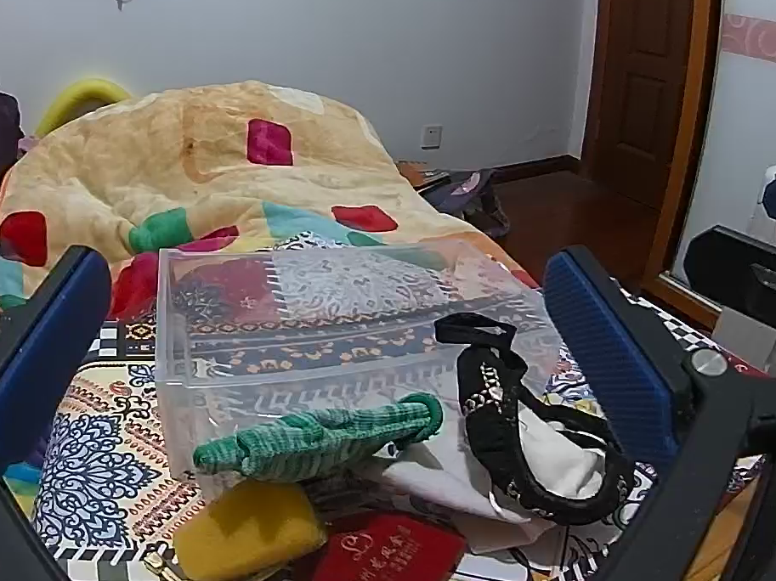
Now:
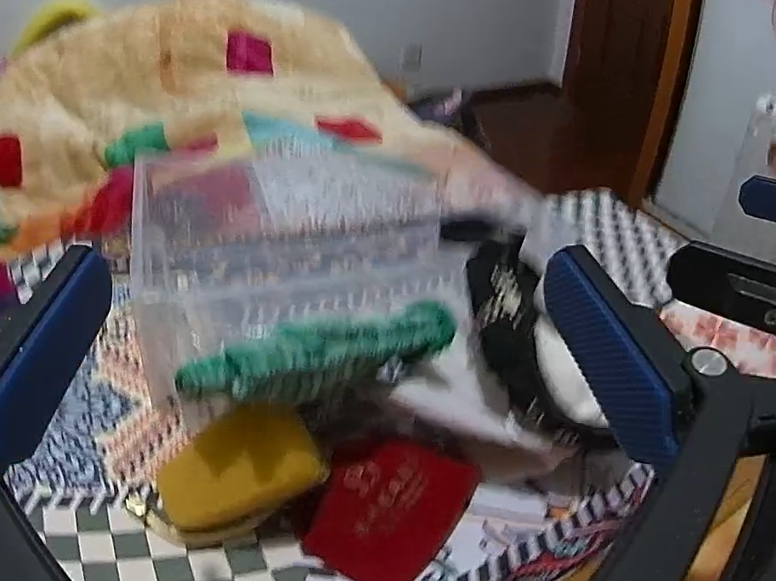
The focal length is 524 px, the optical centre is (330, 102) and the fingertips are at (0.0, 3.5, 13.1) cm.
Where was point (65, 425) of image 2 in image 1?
[91, 489]
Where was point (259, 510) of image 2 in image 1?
[264, 569]
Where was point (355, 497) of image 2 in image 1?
[350, 560]
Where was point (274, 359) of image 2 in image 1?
[278, 442]
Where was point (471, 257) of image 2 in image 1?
[465, 349]
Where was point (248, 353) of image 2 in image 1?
[257, 436]
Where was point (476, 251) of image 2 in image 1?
[469, 343]
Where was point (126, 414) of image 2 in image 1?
[146, 482]
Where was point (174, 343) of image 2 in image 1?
[193, 424]
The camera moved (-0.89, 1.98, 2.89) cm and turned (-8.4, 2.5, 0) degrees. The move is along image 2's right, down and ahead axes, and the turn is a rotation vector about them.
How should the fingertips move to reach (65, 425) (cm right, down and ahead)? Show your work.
Same point in image 1: (91, 489)
Lens distortion: too large to triangulate
Depth by eye ≈ 19.9 cm
Right of the camera ≈ -13.2 cm
Down from the camera ≈ 16.1 cm
From the fingertips = (right, down, depth) − fingertips = (-13.2, 16.1, 19.9) − (0.0, 3.5, 13.1) = (-13.2, 12.6, 6.8) cm
Between the fingers? no
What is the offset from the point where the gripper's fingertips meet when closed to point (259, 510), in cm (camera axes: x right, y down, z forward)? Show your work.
Same point in image 1: (264, 569)
Lens distortion: too large to triangulate
Depth by eye ≈ 15.3 cm
Right of the camera ≈ -2.7 cm
Down from the camera ≈ 15.6 cm
From the fingertips = (right, down, depth) − fingertips = (-2.7, 15.6, 15.3) − (0.0, 3.5, 13.1) = (-2.7, 12.1, 2.2) cm
Between the fingers? no
